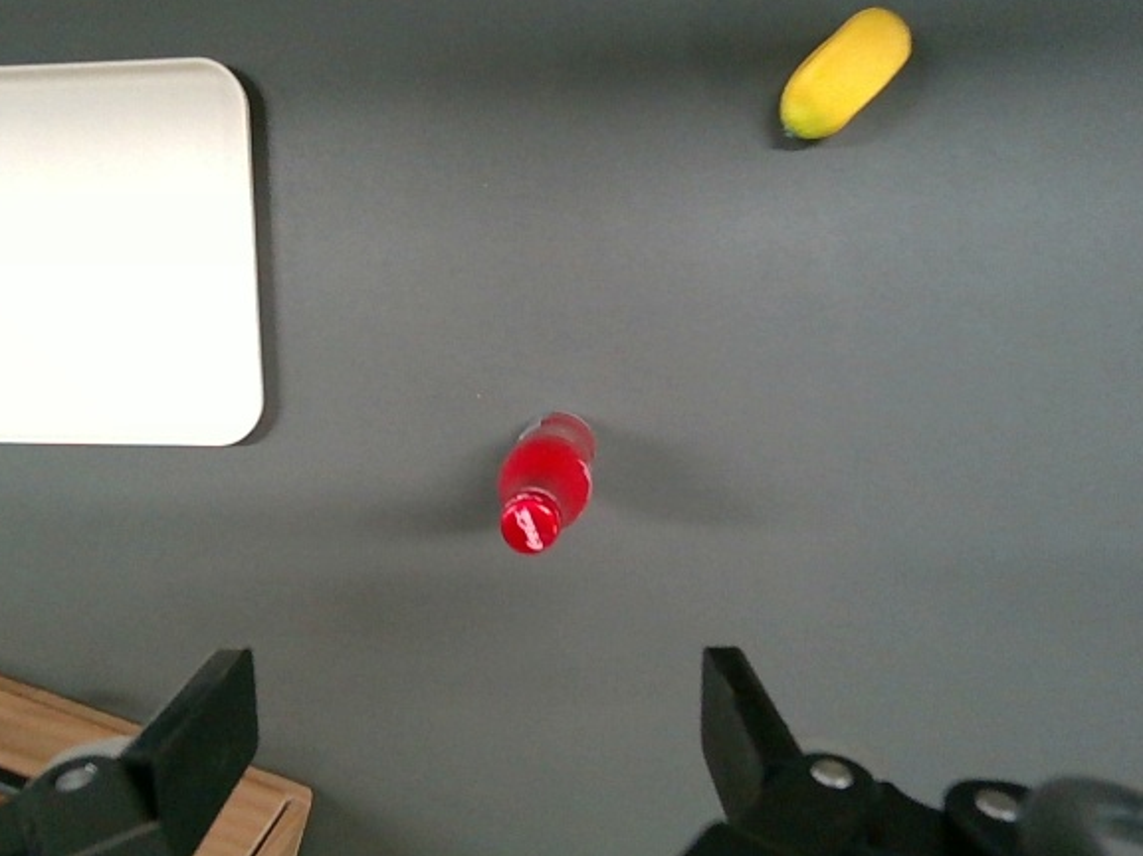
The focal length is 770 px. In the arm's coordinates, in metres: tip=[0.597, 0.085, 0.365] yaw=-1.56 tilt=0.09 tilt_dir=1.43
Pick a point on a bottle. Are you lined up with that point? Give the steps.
Bottle: pixel (545, 478)
Going straight down, the gripper lands at: (553, 425)
Error right in the image ≈ 0.001 m
Error up in the image ≈ -0.012 m
Image right, in the arm's axes = (cos(yaw), sin(yaw)) = (cos(-1.56), sin(-1.56)) = (0.011, -1.000)
Image up, in the arm's axes = (-sin(yaw), cos(yaw)) = (1.000, 0.011)
Move = error right · image right + error up · image up = 0.001 · (0.011, -1.000) + (-0.012) · (1.000, 0.011) = (-0.012, -0.001) m
Target = tip + move = (0.597, 0.085) + (-0.012, -0.001) = (0.585, 0.084) m
Length of the move = √((-0.012)² + (-0.001)²) = 0.012 m
Lined up (within 0.02 m)? 0.012 < 0.02, so yes
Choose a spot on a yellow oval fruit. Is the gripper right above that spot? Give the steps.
Yellow oval fruit: pixel (862, 56)
Going straight down, the gripper lands at: (553, 425)
Error right in the image ≈ 0.181 m
Error up in the image ≈ 0.214 m
Image right, in the arm's axes = (cos(yaw), sin(yaw)) = (cos(-1.56), sin(-1.56)) = (0.011, -1.000)
Image up, in the arm's axes = (-sin(yaw), cos(yaw)) = (1.000, 0.011)
Move = error right · image right + error up · image up = 0.181 · (0.011, -1.000) + 0.214 · (1.000, 0.011) = (0.216, -0.179) m
Target = tip + move = (0.597, 0.085) + (0.216, -0.179) = (0.813, -0.094) m
Length of the move = √(0.216² + (-0.179)²) = 0.281 m
Lined up (within 0.02 m)? 0.281 ≥ 0.02, so no
